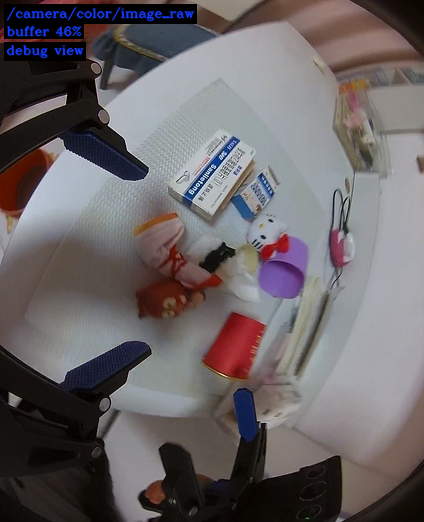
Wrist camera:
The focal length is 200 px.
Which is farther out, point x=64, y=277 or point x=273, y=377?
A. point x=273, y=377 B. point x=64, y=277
A

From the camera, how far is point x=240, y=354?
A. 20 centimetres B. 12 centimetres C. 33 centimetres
A

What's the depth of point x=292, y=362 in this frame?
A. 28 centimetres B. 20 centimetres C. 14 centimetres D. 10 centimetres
A

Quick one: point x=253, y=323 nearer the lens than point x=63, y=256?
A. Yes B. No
B

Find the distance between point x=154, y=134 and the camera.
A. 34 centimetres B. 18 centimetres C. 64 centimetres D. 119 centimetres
B

